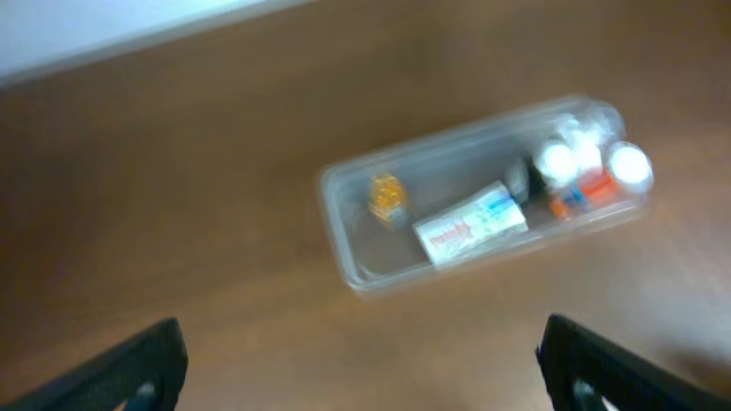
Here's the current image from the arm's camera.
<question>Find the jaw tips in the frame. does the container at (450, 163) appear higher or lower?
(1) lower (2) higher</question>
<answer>(2) higher</answer>
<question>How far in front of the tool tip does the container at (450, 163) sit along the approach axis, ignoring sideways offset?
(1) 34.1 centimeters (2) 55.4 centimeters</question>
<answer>(1) 34.1 centimeters</answer>
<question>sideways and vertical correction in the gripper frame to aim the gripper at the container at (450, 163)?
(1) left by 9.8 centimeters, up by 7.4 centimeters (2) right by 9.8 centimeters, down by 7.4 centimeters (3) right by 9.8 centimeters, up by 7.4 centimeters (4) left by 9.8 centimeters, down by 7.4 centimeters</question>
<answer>(2) right by 9.8 centimeters, down by 7.4 centimeters</answer>
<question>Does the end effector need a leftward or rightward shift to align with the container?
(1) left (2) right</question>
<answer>(2) right</answer>
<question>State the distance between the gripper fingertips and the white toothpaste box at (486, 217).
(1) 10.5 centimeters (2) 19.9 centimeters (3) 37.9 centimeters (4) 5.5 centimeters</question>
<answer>(3) 37.9 centimeters</answer>
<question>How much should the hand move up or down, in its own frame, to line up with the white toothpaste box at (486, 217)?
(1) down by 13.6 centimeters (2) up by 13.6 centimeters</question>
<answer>(1) down by 13.6 centimeters</answer>
